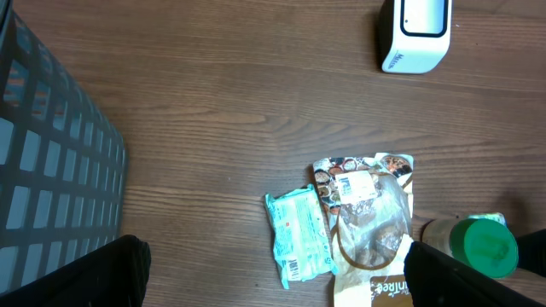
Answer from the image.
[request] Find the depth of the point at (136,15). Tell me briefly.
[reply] 45.1 cm from the camera.
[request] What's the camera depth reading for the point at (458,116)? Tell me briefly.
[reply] The camera is 45.3 cm from the point at (458,116).
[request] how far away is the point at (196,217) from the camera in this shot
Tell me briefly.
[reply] Roughly 38.2 cm from the viewpoint.
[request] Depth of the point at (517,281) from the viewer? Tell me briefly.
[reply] About 39.3 cm from the camera.
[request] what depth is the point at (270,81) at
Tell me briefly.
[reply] The camera is 44.1 cm from the point at (270,81).
